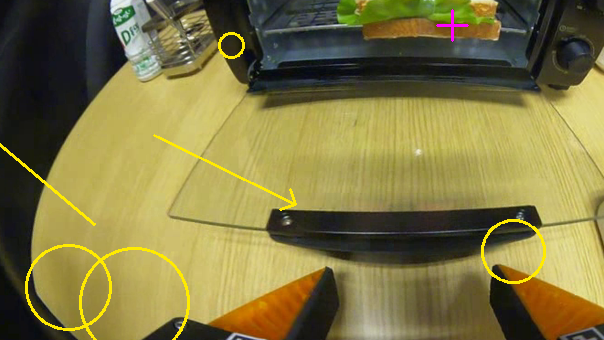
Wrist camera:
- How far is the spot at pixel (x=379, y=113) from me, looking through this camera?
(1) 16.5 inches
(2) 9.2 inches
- 2
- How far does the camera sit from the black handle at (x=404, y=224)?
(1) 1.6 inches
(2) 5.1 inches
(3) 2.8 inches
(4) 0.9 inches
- 2
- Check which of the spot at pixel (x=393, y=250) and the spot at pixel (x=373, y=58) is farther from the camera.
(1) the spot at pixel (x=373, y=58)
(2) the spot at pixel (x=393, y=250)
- 1
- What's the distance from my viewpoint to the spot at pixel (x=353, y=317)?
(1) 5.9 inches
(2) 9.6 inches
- 1
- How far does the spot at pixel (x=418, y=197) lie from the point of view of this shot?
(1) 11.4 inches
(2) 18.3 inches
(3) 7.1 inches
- 3
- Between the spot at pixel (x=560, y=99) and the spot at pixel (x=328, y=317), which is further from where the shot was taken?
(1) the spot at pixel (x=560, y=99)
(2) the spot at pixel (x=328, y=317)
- 1
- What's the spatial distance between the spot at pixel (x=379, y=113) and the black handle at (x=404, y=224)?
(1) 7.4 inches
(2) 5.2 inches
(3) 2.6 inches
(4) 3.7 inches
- 2
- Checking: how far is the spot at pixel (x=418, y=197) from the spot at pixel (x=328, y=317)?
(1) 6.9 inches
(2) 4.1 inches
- 2
